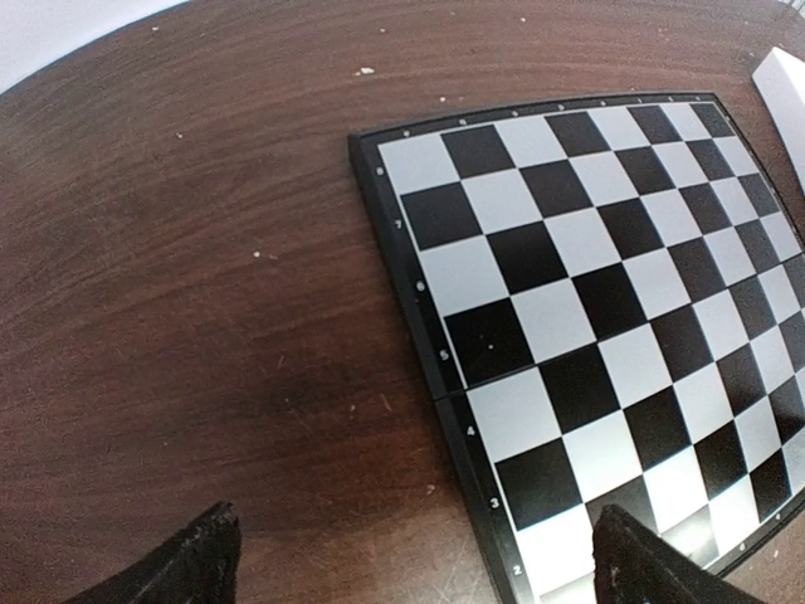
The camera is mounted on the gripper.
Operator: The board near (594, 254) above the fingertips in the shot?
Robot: Yes.
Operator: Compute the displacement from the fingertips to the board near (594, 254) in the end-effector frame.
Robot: 8.5 cm to the right, 3.4 cm up and 12.3 cm forward.
